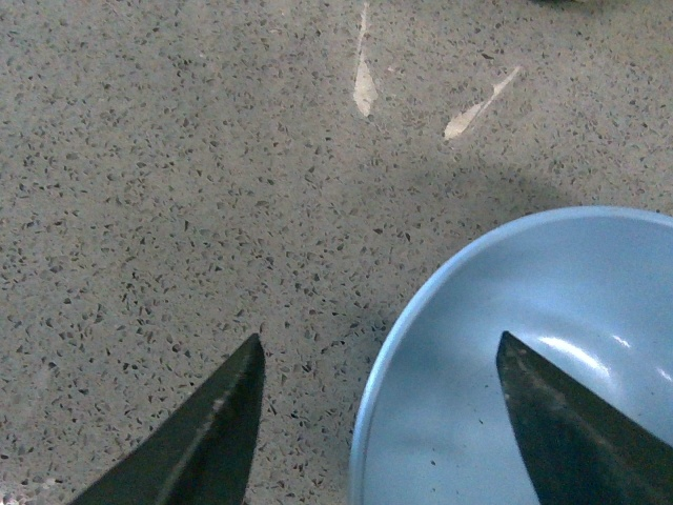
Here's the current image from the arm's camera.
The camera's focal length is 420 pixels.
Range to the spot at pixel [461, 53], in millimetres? About 188 millimetres.
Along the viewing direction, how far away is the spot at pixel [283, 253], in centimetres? About 15.3 centimetres.
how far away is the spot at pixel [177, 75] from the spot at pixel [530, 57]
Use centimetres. About 15.7 centimetres.
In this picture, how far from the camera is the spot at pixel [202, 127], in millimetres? About 165 millimetres.
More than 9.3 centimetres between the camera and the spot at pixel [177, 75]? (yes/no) Yes.
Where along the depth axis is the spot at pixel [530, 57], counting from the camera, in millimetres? About 192 millimetres.
